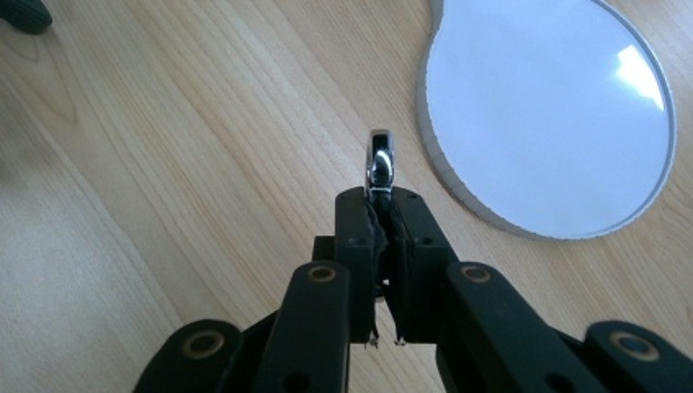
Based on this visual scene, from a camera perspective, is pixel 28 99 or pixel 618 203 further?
pixel 618 203

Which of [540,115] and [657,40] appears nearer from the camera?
[540,115]

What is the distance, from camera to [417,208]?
94mm

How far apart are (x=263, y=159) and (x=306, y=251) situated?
56 millimetres

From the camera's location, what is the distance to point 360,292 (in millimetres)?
79

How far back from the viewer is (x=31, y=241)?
0.572 ft

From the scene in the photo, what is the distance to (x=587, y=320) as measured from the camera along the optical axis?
21.2cm

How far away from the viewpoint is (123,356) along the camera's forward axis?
6.78 inches

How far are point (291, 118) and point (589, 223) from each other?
183 millimetres

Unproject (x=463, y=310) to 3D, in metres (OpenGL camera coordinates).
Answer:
(0.021, -0.021, -0.064)

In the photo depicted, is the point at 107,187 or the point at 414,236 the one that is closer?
the point at 414,236

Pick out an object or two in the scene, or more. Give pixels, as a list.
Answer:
- small shiny ring (380, 162)

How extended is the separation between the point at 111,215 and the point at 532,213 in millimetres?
227

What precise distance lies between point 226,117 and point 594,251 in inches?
9.28

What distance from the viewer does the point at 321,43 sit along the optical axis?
21.3 cm

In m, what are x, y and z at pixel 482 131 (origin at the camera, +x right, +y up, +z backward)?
(0.080, 0.037, -0.206)

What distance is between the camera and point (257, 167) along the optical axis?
7.73 inches

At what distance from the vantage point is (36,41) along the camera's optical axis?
0.189m
